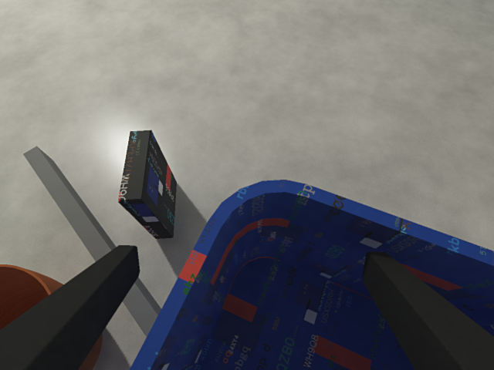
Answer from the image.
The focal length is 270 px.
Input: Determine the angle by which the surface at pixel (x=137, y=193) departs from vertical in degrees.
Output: 89
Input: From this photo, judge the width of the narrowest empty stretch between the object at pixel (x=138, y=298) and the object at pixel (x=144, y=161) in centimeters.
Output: 2.7
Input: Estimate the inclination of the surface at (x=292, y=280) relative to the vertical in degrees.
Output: 90
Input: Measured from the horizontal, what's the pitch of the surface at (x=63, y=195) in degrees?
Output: 0
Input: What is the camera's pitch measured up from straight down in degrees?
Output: 28
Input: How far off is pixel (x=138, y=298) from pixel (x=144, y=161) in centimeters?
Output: 9.2
